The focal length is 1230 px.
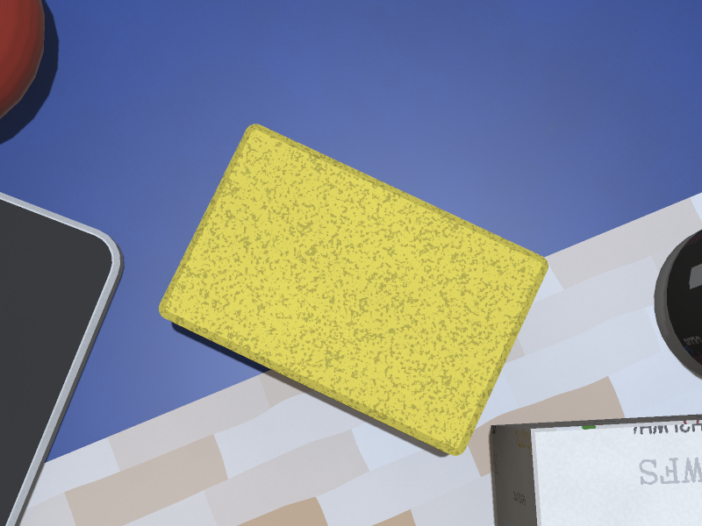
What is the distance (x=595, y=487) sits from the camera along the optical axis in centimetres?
27.0

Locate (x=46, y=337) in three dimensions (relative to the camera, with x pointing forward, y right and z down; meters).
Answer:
(0.346, -0.086, 0.021)

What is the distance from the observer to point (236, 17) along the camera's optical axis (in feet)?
1.203

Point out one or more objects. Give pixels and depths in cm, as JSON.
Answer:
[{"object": "sponge", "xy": [354, 288], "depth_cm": 31.5}]

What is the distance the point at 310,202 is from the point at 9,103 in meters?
0.090

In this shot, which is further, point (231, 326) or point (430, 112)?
point (430, 112)

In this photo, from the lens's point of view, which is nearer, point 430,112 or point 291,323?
point 291,323

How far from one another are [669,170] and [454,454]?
0.113m

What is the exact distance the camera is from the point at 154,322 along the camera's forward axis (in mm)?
356

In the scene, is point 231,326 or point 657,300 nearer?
point 231,326

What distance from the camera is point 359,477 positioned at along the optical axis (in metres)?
0.350

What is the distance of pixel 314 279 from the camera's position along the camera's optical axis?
0.315m

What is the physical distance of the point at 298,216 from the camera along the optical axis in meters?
0.317

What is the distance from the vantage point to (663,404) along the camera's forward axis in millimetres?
352

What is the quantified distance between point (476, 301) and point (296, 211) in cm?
5.2

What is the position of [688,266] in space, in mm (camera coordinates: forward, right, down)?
(322, 89, 1)

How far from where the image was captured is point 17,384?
1.131 ft

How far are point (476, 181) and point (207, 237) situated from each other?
87 mm
